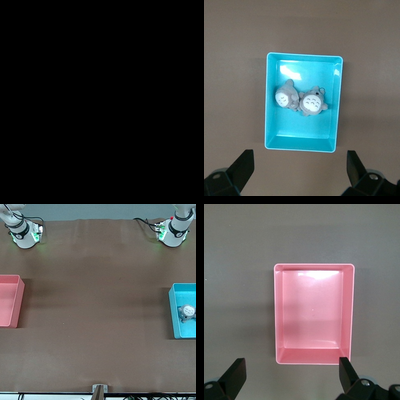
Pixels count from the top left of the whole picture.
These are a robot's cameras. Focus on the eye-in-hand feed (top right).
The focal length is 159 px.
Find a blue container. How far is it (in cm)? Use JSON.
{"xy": [269, 102], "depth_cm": 55.3}
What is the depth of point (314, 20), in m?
0.580
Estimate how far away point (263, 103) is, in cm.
61.8
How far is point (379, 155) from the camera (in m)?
0.646
